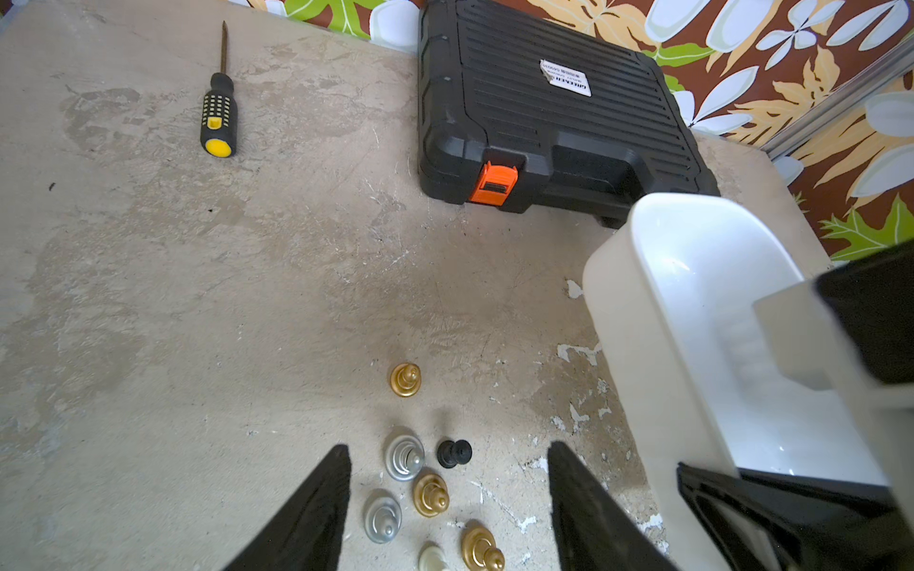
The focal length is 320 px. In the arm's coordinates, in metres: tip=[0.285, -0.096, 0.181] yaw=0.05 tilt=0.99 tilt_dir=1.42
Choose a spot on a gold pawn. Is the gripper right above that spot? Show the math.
Gold pawn: pixel (480, 540)
Where the gripper would land: (389, 463)
Gap right in the picture ≈ 0.069 m
Gap up in the picture ≈ -0.044 m
Picture right, in the arm's axes = (cos(yaw), sin(yaw)) = (cos(0.05), sin(0.05)) = (0.999, 0.050)
Picture up, in the arm's axes = (-sin(yaw), cos(yaw)) = (-0.050, 0.999)
Move = gap right × picture right + gap up × picture up = 0.069 × (0.999, 0.050) + (-0.044) × (-0.050, 0.999) = (0.071, -0.041) m
Target = tip + move = (0.285, -0.096) + (0.071, -0.041) = (0.356, -0.137) m
Distance to move = √(0.071² + (-0.041)²) = 0.082 m
Lined up (within 0.02 m)? 0.082 ≥ 0.02, so no
